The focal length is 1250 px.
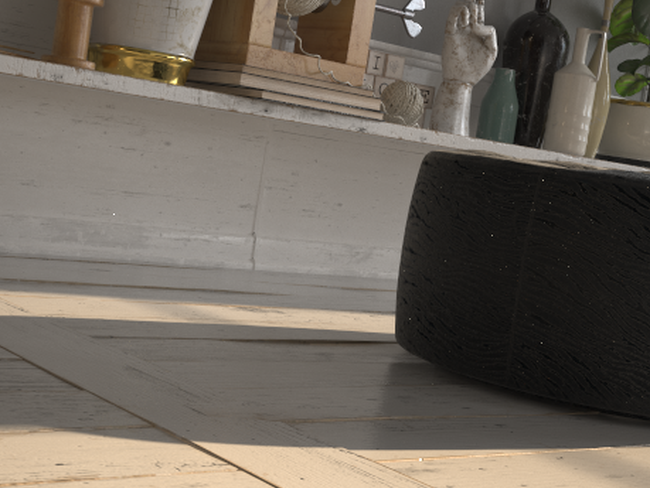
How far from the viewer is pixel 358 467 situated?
1259 millimetres

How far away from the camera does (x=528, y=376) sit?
1.74 metres

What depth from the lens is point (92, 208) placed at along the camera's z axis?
9.00 feet

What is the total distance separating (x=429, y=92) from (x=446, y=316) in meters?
1.40

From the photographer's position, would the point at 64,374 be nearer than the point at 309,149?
Yes

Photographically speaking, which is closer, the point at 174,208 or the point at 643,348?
the point at 643,348

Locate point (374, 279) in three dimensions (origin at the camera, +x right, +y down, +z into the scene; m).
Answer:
(0.13, 0.09, 3.20)

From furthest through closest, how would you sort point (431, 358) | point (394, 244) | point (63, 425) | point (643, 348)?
point (394, 244), point (431, 358), point (643, 348), point (63, 425)

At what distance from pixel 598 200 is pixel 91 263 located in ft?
4.21

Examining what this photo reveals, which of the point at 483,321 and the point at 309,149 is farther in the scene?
the point at 309,149

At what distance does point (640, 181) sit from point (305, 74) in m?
1.16

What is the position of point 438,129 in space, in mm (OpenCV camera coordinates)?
(281, -284, 3089)

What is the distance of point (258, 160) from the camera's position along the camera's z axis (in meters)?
2.99

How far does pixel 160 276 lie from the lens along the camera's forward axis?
2574mm

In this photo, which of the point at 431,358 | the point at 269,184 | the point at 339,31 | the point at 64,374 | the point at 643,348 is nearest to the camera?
the point at 64,374

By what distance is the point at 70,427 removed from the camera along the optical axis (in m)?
1.26

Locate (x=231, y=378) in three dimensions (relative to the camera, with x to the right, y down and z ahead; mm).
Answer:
(-120, 174, 1632)

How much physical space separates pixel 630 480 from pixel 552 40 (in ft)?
6.82

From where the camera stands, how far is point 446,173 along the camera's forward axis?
188 cm

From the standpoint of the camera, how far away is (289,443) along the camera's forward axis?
1321mm

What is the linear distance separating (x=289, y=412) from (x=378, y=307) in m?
1.15

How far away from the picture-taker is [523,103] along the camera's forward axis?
3314 mm

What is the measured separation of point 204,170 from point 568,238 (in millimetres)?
1353
